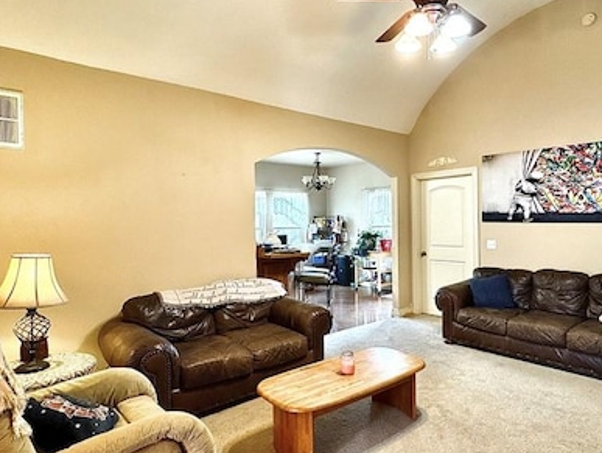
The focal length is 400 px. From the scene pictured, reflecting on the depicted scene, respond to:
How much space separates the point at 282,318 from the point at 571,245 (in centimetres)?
335

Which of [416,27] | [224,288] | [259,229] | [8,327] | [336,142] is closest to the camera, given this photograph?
[416,27]

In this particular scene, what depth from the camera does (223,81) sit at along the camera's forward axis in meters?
4.18

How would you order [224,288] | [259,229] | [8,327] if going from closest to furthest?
[8,327] < [224,288] < [259,229]

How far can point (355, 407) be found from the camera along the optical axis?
10.2ft

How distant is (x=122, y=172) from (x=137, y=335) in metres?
1.48

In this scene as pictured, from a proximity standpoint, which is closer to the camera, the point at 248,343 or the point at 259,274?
the point at 248,343

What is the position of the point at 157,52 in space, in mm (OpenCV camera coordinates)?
(-1245, -1549, 3672)

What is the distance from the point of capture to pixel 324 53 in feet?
14.1

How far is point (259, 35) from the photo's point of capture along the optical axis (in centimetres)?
384

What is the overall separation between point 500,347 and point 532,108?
2.84m

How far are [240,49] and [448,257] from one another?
12.8 ft

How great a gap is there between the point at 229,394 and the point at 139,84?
9.29 feet

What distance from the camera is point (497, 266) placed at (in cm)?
492

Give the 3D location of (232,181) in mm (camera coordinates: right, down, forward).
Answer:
(-707, -486, 4381)

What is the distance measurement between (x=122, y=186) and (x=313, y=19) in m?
2.36

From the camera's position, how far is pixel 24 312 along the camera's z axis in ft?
10.7

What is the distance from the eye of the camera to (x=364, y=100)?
518 cm

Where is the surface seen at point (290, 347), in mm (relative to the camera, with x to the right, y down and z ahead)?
(-72, 1041, 3464)

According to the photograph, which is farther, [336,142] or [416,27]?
[336,142]

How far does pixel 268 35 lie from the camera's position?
3.87 m

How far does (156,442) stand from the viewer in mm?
1811

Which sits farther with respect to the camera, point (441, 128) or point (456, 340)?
point (441, 128)
